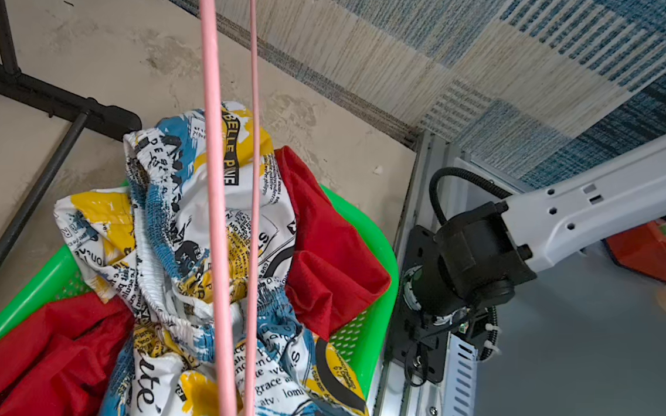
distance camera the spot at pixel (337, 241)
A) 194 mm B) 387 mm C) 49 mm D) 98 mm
B
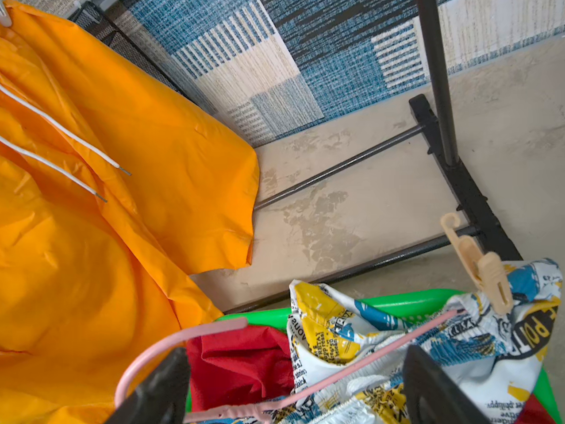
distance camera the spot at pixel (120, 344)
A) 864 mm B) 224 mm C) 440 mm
C
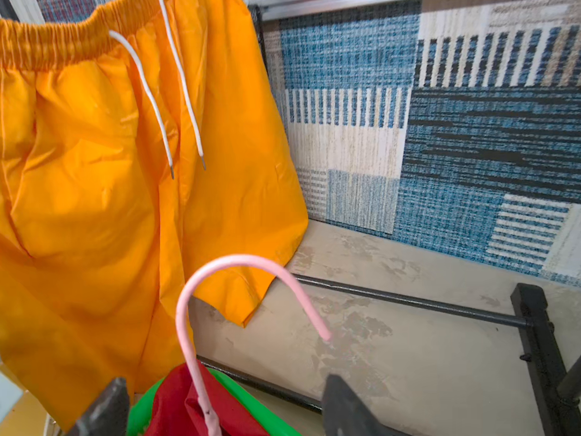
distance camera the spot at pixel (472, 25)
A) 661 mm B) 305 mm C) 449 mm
C
